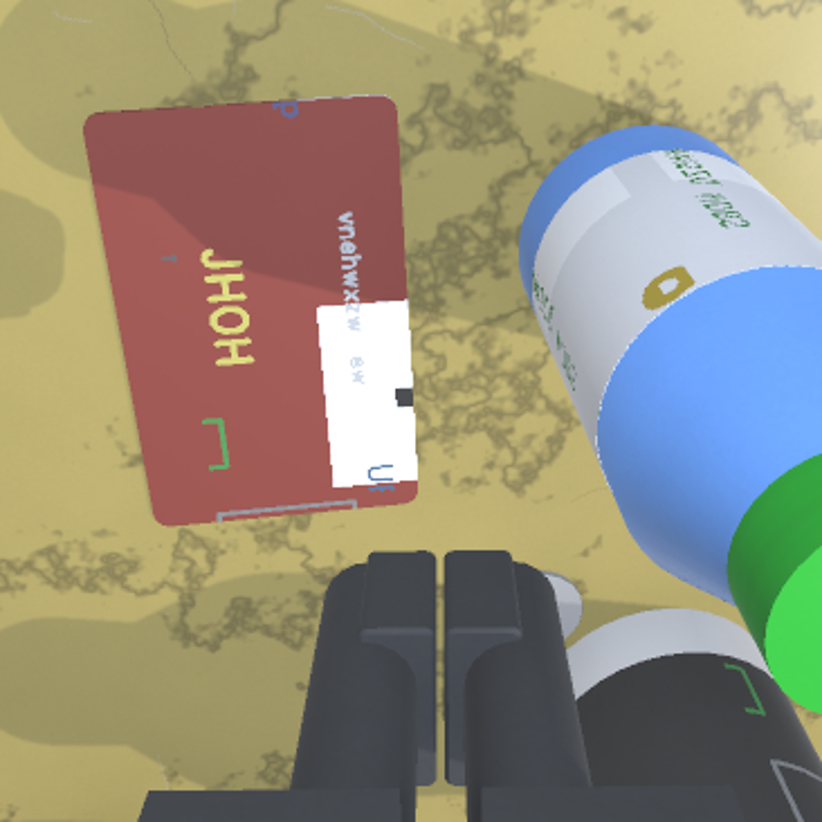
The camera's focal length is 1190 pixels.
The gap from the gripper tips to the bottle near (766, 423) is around 0.05 metres.
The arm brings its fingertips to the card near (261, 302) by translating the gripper 0.03 metres to the left, 0.03 metres up and 0.07 metres forward.
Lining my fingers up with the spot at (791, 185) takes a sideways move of 0.07 metres to the right.
